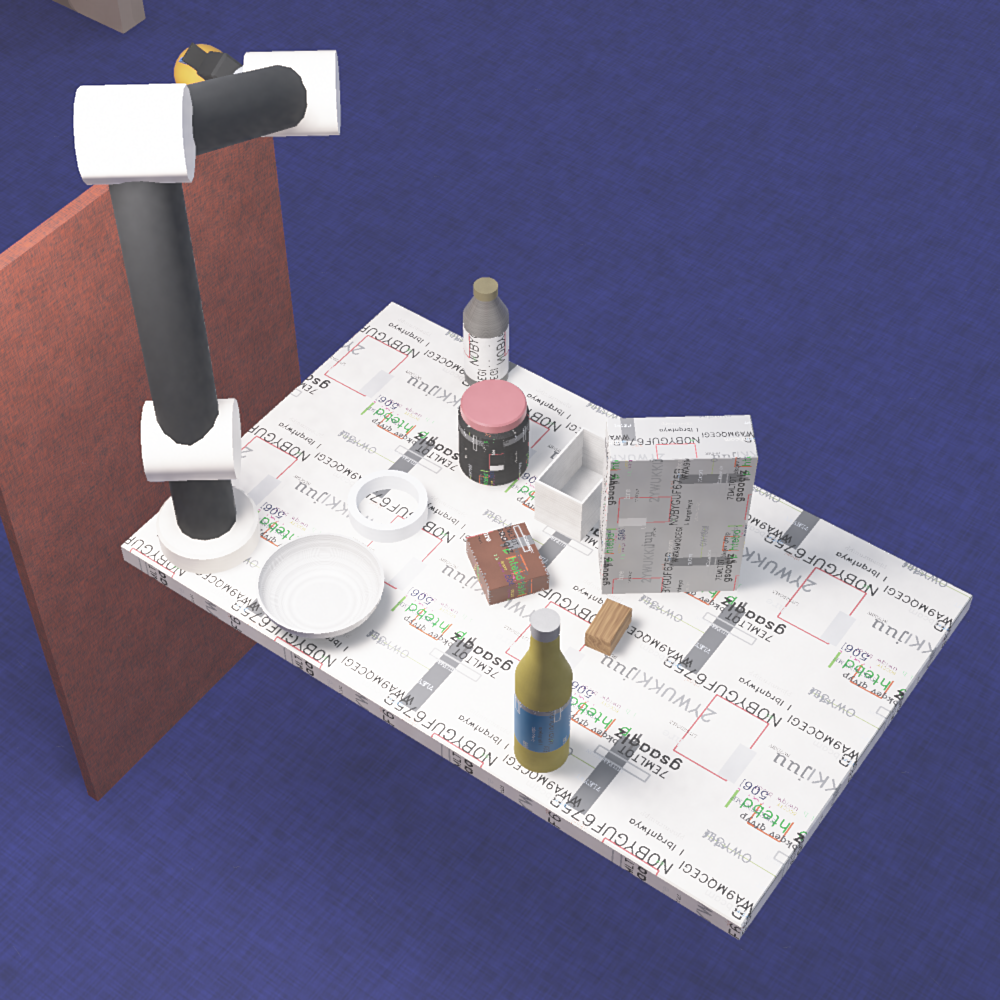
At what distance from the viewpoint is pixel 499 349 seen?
7.518 feet

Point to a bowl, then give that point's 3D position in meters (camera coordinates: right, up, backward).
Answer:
[320,585], at (-0.208, -0.099, -2.126)

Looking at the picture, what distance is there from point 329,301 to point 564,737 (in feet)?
5.81

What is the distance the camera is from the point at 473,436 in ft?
7.12

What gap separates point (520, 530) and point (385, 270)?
1.55 m

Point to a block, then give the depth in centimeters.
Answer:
(608, 627), 205.8 centimeters

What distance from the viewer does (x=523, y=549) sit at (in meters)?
2.13

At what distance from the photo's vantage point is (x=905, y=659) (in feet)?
6.77

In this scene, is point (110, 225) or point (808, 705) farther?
point (110, 225)

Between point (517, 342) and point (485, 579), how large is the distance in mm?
1418

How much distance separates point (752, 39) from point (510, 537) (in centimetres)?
230.2

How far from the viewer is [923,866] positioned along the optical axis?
8.953ft

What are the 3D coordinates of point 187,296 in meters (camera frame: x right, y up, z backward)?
(-0.317, 0.207, -1.860)

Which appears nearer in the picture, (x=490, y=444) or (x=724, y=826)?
(x=724, y=826)

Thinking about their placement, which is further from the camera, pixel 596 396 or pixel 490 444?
pixel 596 396

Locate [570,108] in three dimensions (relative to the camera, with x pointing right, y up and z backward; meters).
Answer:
(0.151, 0.841, -3.936)

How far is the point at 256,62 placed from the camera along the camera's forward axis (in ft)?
6.52

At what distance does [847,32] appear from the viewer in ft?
13.52

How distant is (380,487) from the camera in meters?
2.23
